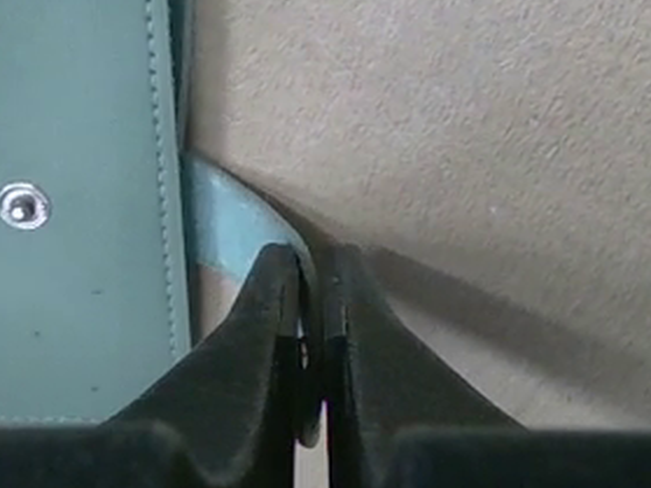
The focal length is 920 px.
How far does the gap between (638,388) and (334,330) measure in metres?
0.057

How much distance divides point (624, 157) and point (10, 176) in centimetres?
9.7

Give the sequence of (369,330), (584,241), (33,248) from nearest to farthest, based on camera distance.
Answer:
(369,330) → (584,241) → (33,248)

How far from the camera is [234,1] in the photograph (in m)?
0.142

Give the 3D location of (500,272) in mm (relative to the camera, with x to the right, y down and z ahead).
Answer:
(27, 4, 142)

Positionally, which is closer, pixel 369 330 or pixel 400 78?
pixel 369 330

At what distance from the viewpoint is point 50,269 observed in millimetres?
162

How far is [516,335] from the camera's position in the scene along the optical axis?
0.480 feet

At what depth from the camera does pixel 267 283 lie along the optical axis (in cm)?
12.3

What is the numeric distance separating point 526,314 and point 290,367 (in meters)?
0.060

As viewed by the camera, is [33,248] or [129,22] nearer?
[129,22]

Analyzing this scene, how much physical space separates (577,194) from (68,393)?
10.4cm

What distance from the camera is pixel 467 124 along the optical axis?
13.3cm

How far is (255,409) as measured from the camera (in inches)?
3.28

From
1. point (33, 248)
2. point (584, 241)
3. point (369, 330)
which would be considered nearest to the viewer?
point (369, 330)

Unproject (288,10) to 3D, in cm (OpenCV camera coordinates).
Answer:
(-0.6, -3.6, 13.8)

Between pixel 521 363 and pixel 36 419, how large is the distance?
9.6 centimetres

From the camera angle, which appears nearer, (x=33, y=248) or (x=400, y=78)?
(x=400, y=78)

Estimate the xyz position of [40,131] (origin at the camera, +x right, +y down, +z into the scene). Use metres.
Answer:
(-0.046, -0.018, 0.146)

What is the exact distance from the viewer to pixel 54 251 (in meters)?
0.159

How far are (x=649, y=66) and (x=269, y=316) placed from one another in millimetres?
58

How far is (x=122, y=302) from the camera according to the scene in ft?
0.543

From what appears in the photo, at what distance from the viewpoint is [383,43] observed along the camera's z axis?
133 mm
